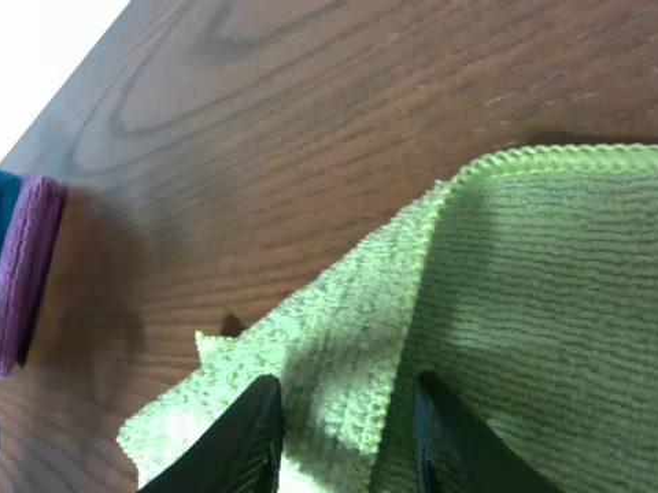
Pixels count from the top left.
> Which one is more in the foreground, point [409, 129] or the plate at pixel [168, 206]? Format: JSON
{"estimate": null}
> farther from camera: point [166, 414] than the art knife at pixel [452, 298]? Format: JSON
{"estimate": null}
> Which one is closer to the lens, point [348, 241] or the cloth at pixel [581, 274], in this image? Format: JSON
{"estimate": "cloth at pixel [581, 274]"}
